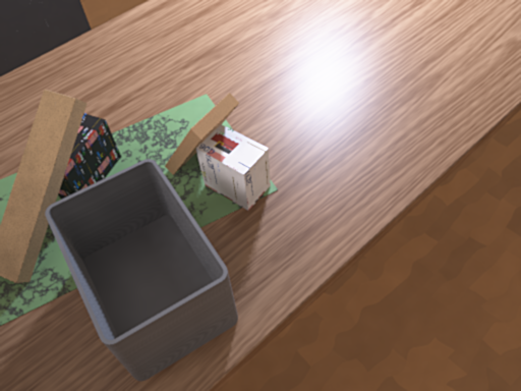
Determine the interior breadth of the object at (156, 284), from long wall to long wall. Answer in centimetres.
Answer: 13 centimetres.
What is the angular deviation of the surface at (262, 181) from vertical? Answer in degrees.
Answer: 0°.
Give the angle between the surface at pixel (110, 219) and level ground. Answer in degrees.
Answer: 90°.
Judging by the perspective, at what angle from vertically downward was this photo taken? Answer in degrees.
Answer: 36°.
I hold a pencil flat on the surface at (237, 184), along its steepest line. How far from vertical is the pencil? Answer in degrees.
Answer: 0°.
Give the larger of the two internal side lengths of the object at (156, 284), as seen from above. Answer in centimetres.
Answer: 18 centimetres.
